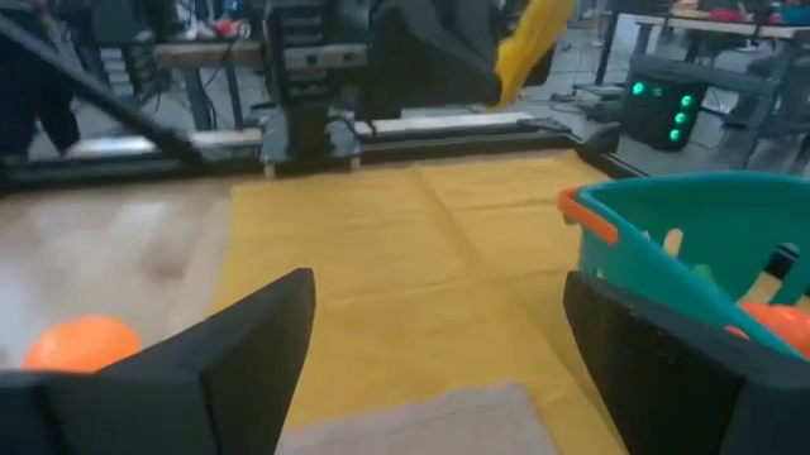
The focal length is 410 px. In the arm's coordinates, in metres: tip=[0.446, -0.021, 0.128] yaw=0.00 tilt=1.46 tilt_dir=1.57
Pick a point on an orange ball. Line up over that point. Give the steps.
Orange ball: at (85, 343)
Where the gripper would land: below the image
Gap right in the image: about -0.181 m
Gap up in the image: about 0.077 m
Image right, in the arm's axes = (cos(yaw), sin(yaw)) = (cos(0.00), sin(0.00)) = (1.000, 0.000)
Image up, in the arm's axes = (-sin(yaw), cos(yaw)) = (0.000, 1.000)
Move = gap right * image right + gap up * image up = -0.181 * (1.000, 0.000) + 0.077 * (0.000, 1.000) = (-0.181, 0.077) m
Target = tip + move = (0.446, -0.021) + (-0.181, 0.077) = (0.265, 0.056) m
Distance to move = sqrt((-0.181)^2 + 0.077^2) = 0.197 m
Lined up before moving (within 0.02 m)? 0.197 >= 0.02, so no
